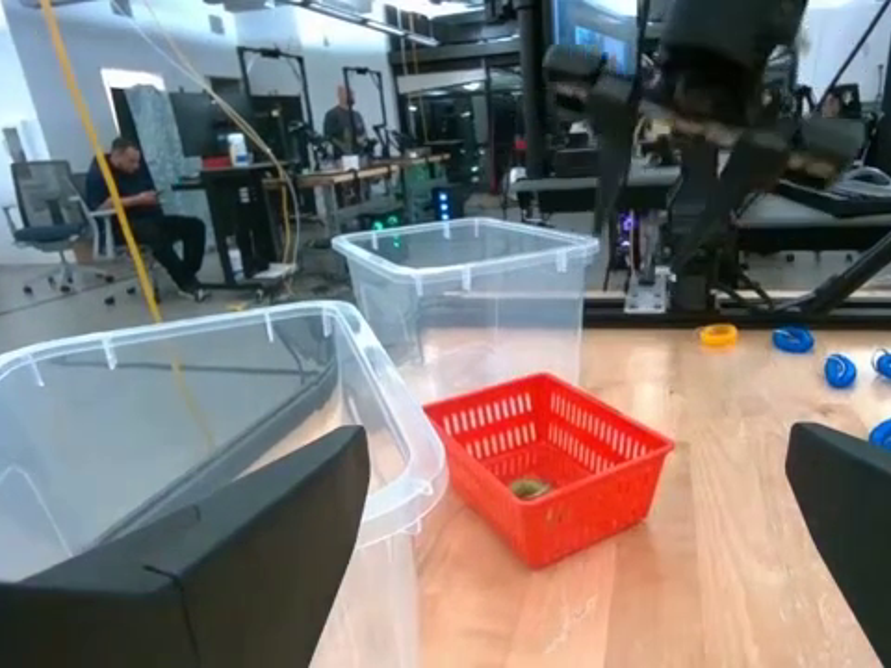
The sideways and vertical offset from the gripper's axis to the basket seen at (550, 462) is 1.3 cm right and 18.1 cm down.
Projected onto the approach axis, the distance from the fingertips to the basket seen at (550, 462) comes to 29.1 cm.
